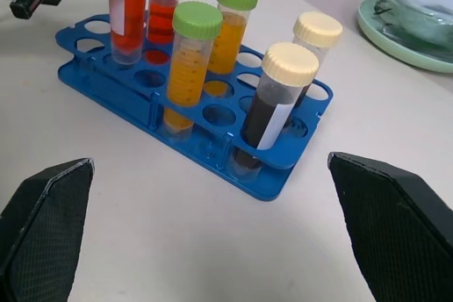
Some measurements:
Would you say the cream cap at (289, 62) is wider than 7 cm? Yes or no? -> No.
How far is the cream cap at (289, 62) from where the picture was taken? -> About 8.4 in.
